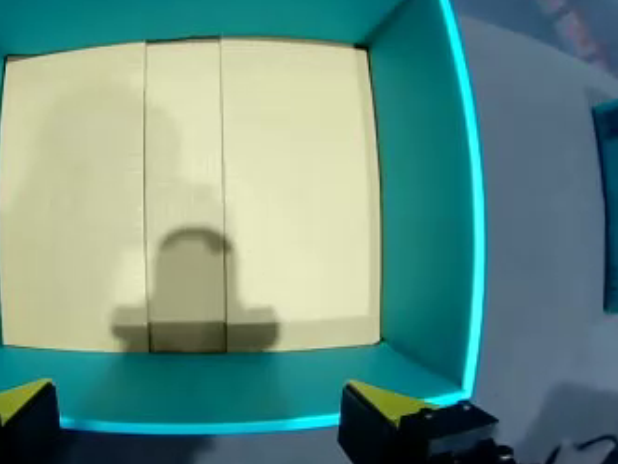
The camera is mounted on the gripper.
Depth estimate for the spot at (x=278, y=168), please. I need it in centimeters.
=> Roughly 33.8 cm
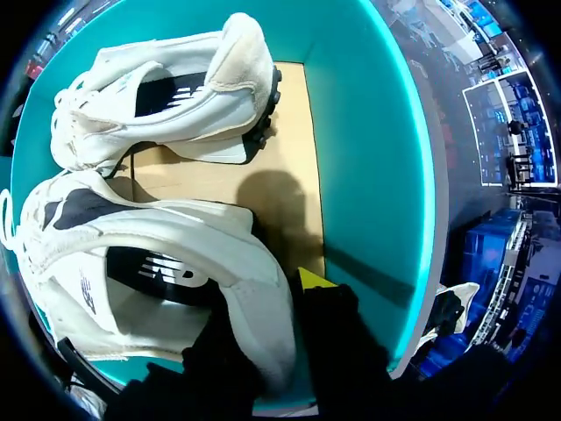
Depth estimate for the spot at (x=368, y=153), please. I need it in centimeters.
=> Roughly 10.6 cm
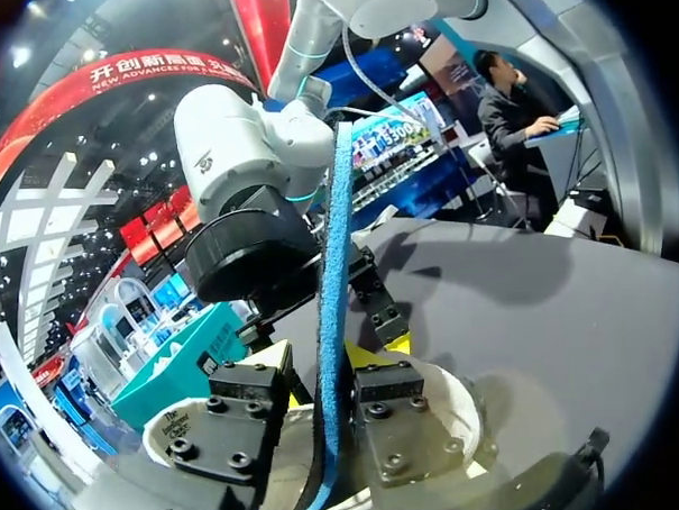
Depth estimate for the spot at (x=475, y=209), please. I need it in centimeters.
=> Roughly 222.6 cm
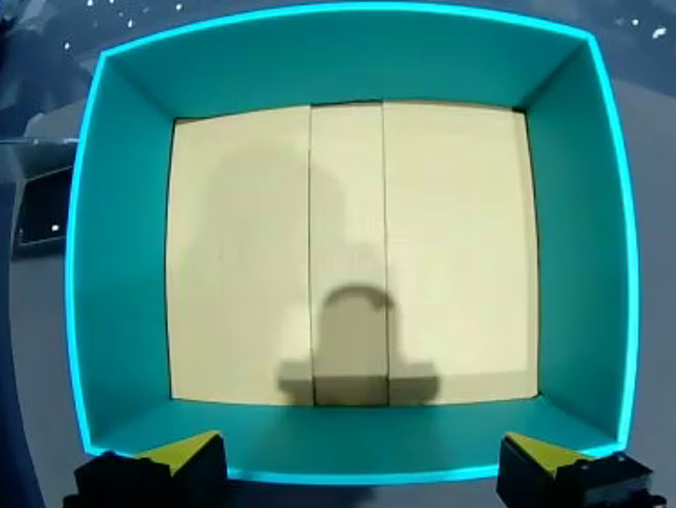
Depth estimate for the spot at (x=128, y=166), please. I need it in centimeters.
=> Roughly 28.4 cm
